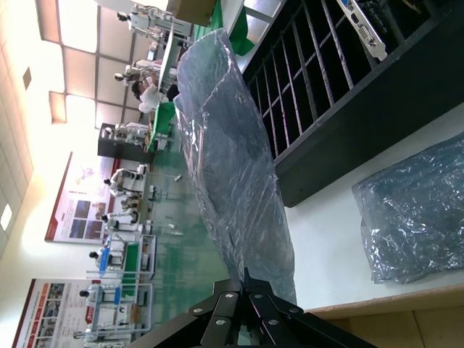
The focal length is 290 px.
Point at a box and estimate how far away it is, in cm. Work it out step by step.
Position in the image: (192, 11)
Edges: (172, 13), (212, 13)
Size in pixels = 212 − 172 = 40 px
Physical size ≈ 25.6 cm
Depth = focal length × physical size / size in pixels = 290 × 25.6 / 40 = 185.6 cm
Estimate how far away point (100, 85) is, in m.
7.173
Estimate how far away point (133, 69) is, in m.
5.544
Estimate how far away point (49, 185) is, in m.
7.032
